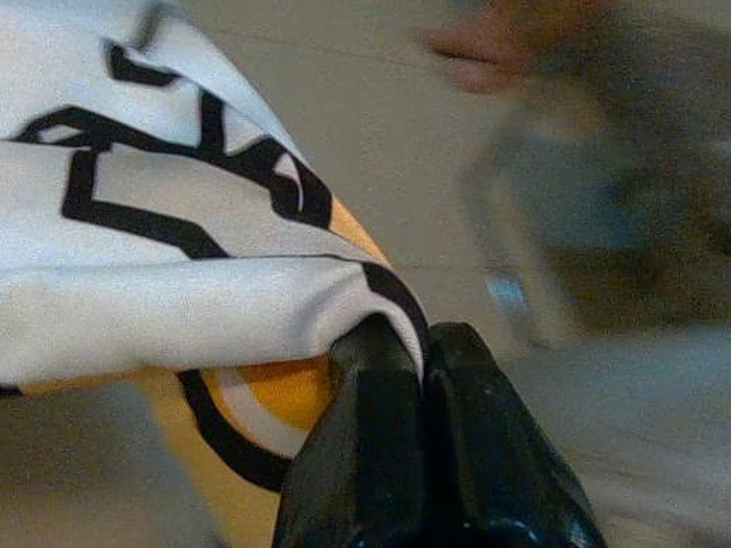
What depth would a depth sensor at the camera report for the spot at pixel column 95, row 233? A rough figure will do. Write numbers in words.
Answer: ten centimetres
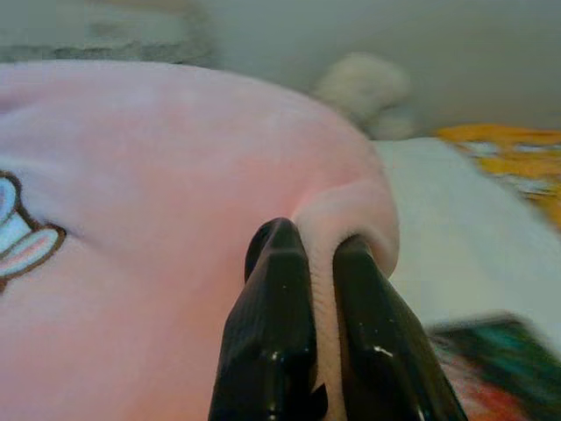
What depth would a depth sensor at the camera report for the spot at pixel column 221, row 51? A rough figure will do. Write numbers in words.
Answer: ninety-two centimetres
